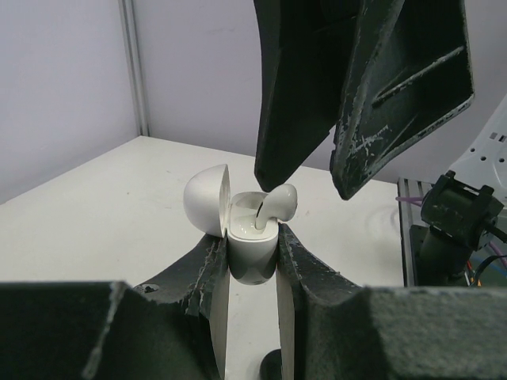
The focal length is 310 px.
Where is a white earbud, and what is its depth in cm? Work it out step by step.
Pixel: (279, 205)
Edges: (257, 211), (296, 198)
Apparent span = sqrt((296 - 257)^2 + (211 - 198)^2) = 41 px
Physical span ≈ 1.7 cm
Distance = focal length * physical span / apparent span = 310 * 1.7 / 41 = 12.9 cm
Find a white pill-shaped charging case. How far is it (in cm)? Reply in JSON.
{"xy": [223, 217], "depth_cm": 11.9}
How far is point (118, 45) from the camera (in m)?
0.780
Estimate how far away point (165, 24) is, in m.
0.769
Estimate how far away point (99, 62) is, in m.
0.736
